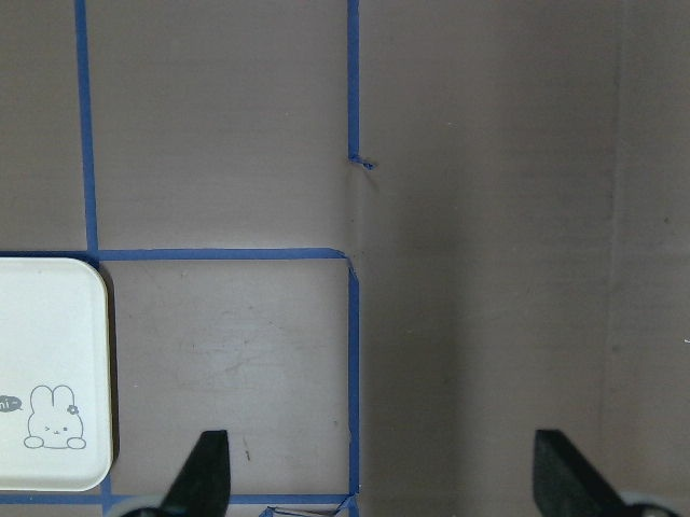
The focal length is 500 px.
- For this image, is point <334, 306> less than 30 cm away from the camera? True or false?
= false
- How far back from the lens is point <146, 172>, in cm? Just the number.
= 45.5
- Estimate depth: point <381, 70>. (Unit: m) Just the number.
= 0.446
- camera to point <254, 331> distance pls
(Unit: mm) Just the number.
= 470
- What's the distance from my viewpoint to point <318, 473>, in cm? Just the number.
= 48.4
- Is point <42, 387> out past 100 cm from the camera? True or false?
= false
